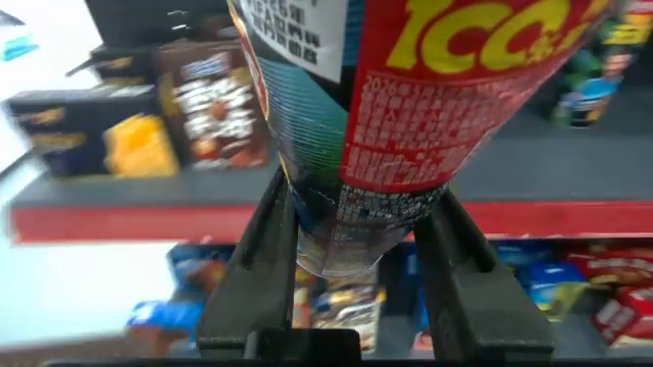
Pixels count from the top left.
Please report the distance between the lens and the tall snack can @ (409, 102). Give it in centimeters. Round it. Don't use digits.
Five centimetres.
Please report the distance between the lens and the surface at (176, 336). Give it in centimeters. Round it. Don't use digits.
Sixty-two centimetres.
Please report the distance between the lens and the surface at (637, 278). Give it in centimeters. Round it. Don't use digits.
Sixty-eight centimetres.
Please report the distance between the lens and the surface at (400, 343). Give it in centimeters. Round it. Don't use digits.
Sixty-six centimetres.
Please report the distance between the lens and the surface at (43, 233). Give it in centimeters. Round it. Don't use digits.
Thirty-six centimetres.
